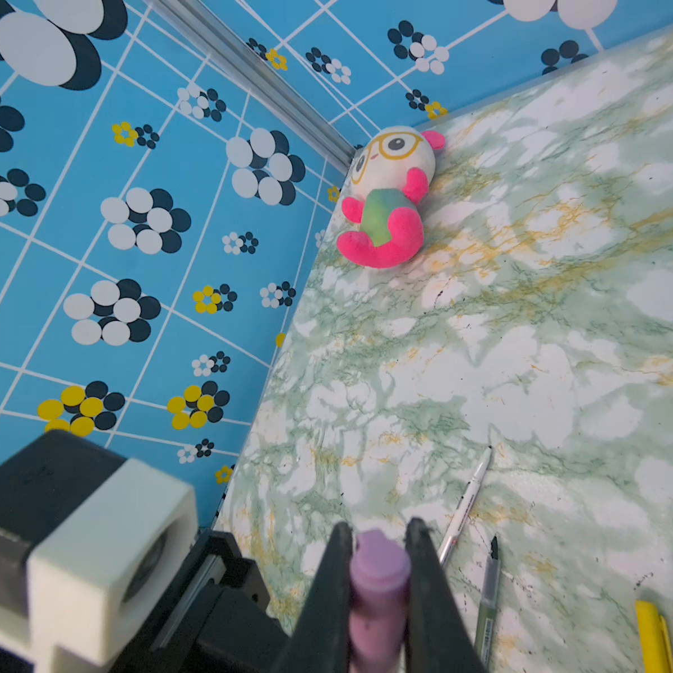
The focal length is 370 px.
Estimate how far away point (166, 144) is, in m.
0.58
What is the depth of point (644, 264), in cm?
29.0
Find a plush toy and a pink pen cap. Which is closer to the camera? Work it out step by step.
Plush toy: pixel (392, 171), depth ≈ 46.9 cm
Pink pen cap: pixel (381, 566), depth ≈ 7.5 cm
Depths: 7.5 < 46.9
Closer: pink pen cap
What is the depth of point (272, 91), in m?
0.66
